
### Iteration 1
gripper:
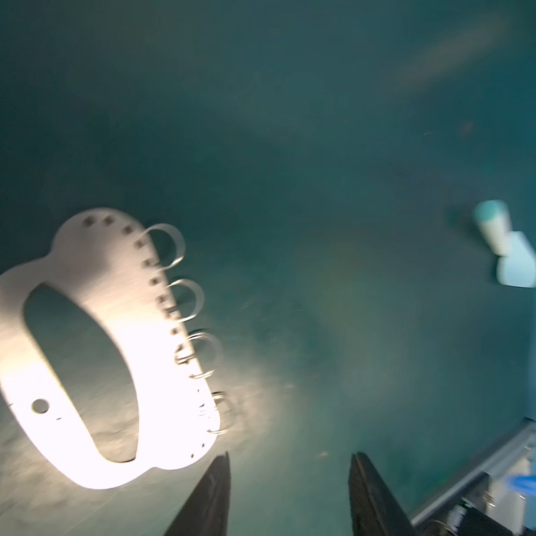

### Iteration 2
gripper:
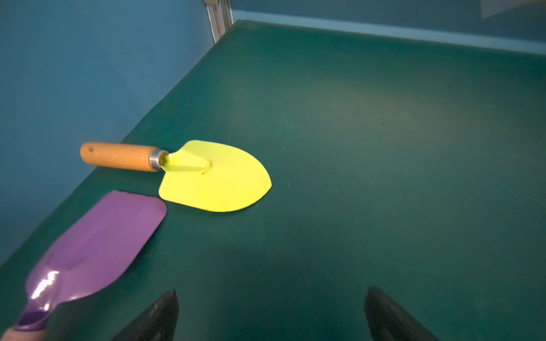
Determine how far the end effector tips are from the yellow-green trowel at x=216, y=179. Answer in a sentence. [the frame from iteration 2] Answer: The yellow-green trowel at x=216, y=179 is located 117 mm from the end effector's fingertips.
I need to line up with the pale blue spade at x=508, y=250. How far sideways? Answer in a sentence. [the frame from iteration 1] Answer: The sideways correction needed to align the end effector with the pale blue spade at x=508, y=250 is 306 mm to the right.
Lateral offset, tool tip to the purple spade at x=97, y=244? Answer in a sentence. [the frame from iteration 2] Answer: Taken left-right from the claw, the purple spade at x=97, y=244 is located 134 mm to the left.
